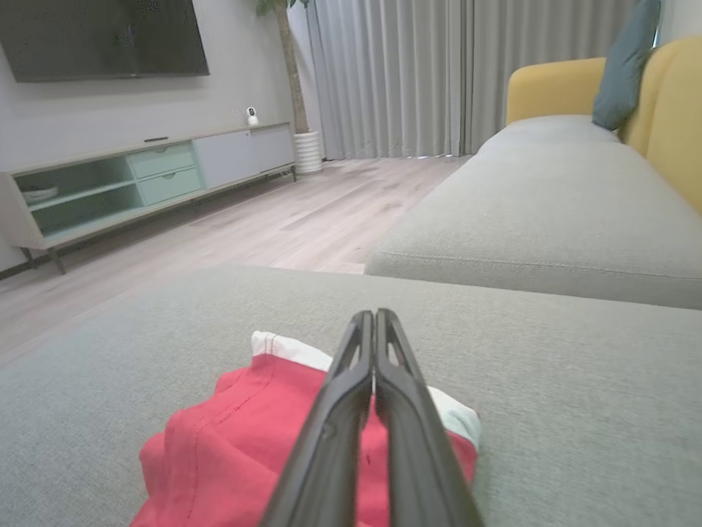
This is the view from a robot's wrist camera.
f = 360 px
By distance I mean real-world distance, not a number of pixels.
need distance the spot at pixel (528, 436) to the spot at pixel (189, 447)
Tell me briefly.
Just about 18.0 centimetres.
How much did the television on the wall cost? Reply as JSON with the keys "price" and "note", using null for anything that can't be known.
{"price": null, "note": "The photo doesn't show what the television cost."}
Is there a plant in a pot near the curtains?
Yes, there is.
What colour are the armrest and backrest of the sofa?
They are yellow.
